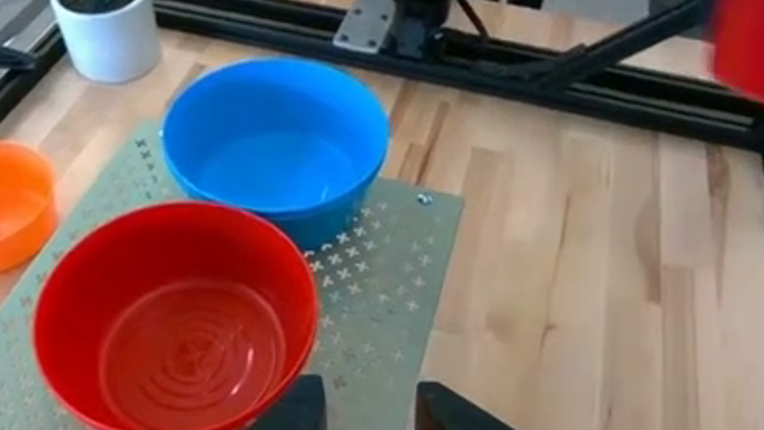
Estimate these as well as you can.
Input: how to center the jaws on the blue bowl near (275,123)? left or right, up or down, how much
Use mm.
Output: 39 millimetres to the left, 27 millimetres up
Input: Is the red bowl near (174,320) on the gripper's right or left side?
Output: left
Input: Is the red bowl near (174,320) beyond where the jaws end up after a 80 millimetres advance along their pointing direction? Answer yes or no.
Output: yes
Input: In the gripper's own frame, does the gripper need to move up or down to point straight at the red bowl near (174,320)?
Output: down
